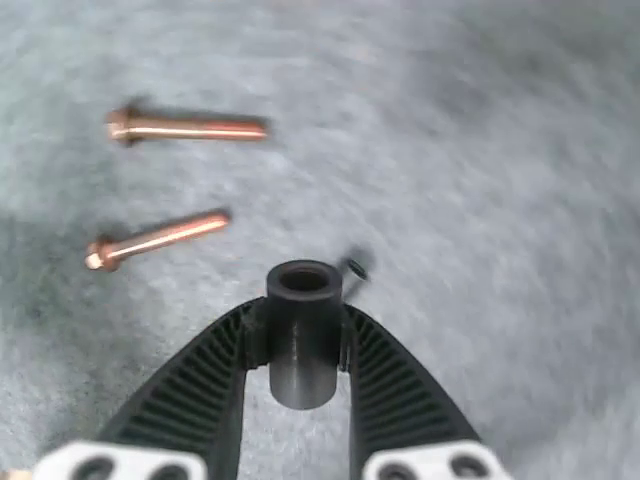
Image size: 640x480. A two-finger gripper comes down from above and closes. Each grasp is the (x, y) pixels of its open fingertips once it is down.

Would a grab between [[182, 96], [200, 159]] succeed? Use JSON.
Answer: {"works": true}

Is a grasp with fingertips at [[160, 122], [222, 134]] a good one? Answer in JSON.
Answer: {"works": false, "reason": "too_narrow"}

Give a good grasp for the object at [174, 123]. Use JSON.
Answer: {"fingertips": [[192, 94], [192, 161]]}

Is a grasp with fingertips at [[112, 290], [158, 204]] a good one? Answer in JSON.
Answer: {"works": false, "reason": "slips"}

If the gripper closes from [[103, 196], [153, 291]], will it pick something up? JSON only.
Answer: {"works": true}

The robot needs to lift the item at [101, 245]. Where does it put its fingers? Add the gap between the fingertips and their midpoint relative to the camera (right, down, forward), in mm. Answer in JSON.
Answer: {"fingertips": [[150, 208], [177, 262]], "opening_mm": 32, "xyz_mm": [-88, -2, 241]}

